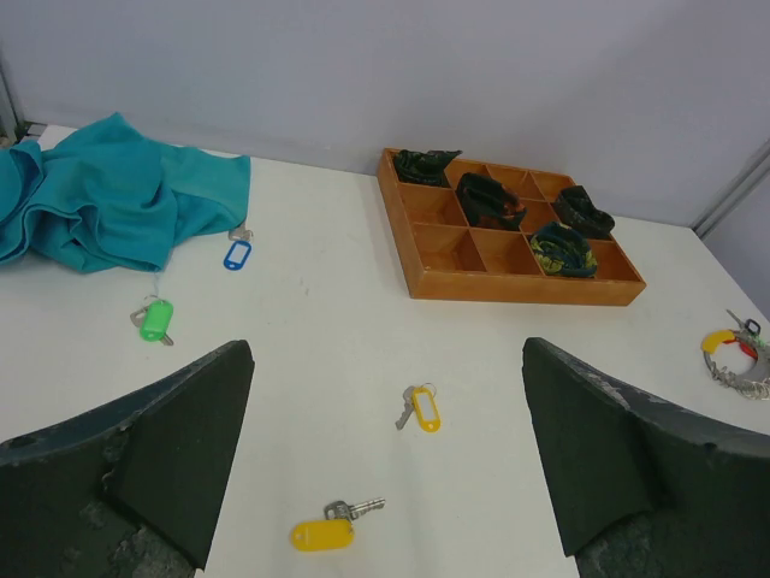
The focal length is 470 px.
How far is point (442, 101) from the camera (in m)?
0.684
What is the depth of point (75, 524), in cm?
6.6
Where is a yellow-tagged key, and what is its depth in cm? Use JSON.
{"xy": [326, 530], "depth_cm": 36.5}
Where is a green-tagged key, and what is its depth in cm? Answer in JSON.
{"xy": [154, 320], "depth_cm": 44.9}
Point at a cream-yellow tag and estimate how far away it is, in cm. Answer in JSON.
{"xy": [420, 408], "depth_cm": 46.8}
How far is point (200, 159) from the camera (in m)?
0.626
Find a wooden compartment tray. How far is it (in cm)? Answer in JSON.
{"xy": [517, 290], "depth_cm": 60.0}
